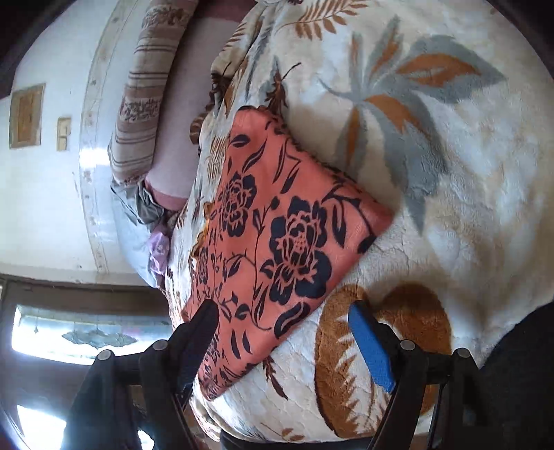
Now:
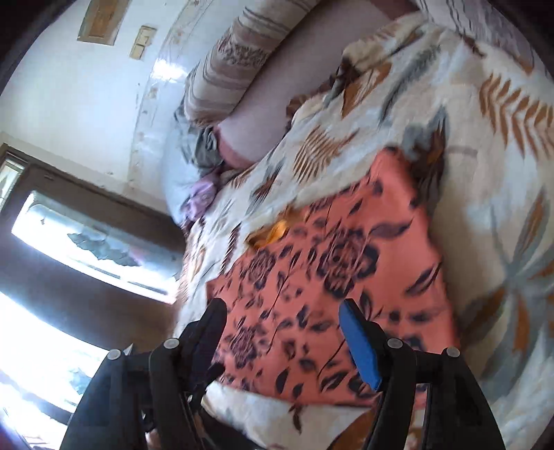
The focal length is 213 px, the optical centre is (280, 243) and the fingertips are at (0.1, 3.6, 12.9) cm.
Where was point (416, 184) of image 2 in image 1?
[272, 116]
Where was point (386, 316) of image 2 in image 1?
[269, 210]
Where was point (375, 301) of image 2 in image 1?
[259, 208]
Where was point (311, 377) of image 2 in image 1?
[248, 319]
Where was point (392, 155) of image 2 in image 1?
[245, 111]
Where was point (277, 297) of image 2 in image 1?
[214, 275]
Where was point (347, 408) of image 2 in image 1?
[298, 333]
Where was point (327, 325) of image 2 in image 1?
[238, 260]
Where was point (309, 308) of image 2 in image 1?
[225, 259]
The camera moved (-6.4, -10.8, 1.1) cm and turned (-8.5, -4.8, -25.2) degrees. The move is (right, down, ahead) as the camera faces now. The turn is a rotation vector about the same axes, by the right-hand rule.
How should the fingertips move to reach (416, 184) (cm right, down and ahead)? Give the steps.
In image 1: (272, 116)
Lens distortion: too large to triangulate
Estimated depth ≈ 18.9 cm
Right of the camera ≈ 14.6 cm
Down from the camera ≈ -6.4 cm
From the fingertips = (right, down, depth) − fingertips = (14.6, -6.4, 18.9) − (0.1, 3.6, 12.9) = (14.5, -10.0, 6.0) cm
Between the fingers? no
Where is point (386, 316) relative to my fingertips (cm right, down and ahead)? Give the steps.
In image 1: (269, 210)
Lens distortion: too large to triangulate
Estimated depth ≈ 15.0 cm
Right of the camera ≈ 8.5 cm
Down from the camera ≈ 5.9 cm
From the fingertips = (right, down, depth) − fingertips = (8.5, 5.9, 15.0) − (0.1, 3.6, 12.9) = (8.4, 2.3, 2.1) cm
Between the fingers? no
